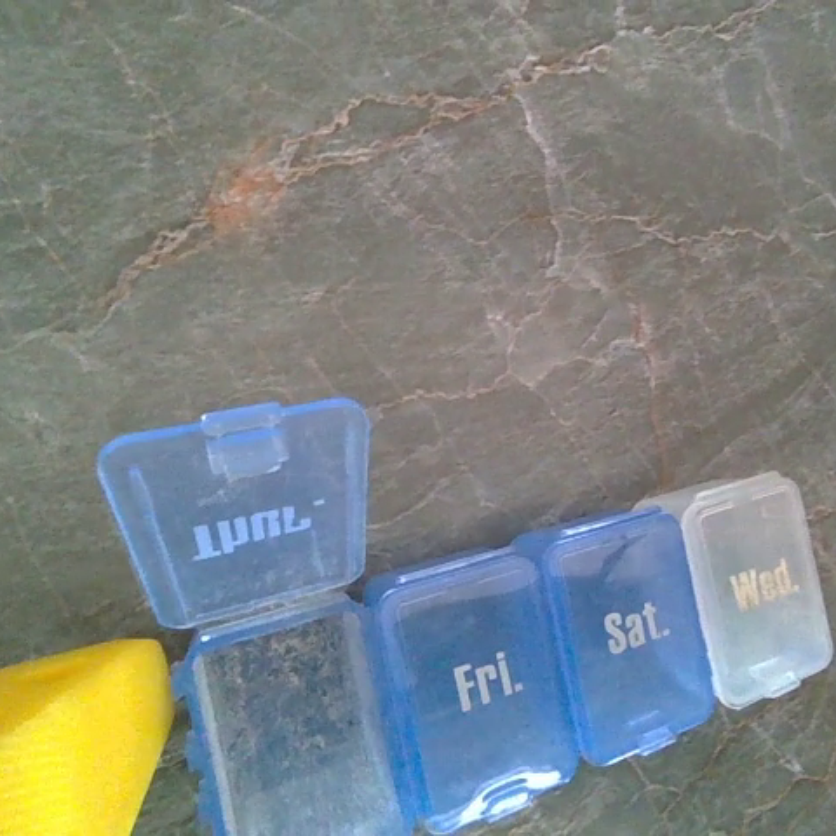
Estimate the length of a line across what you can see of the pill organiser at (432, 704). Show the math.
True size ~ 11.0 cm
Opposite edges: (189, 653), (802, 520)
Size in the image = sqrt((802 - 189)**2 + (653 - 520)**2) = 627 px
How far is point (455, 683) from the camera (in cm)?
10.7
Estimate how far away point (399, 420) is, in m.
0.130
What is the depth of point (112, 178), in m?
0.115
